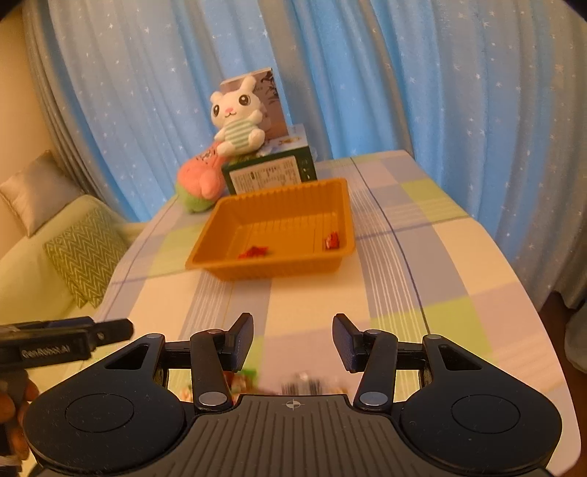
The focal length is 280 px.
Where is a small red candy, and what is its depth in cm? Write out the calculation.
Position in the image: (255, 250)
Opposite edges: (243, 252), (267, 250)
Span in the image = sqrt((267 - 243)^2 + (252 - 250)^2) = 24 px
Physical span ≈ 4.4 cm
Depth = focal length * physical span / span in the image = 280 * 4.4 / 24 = 51.3 cm
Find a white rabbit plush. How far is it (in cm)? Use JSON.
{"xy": [237, 115], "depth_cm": 54.7}
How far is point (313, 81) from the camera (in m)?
0.702
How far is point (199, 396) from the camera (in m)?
0.057
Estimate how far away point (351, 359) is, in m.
0.094
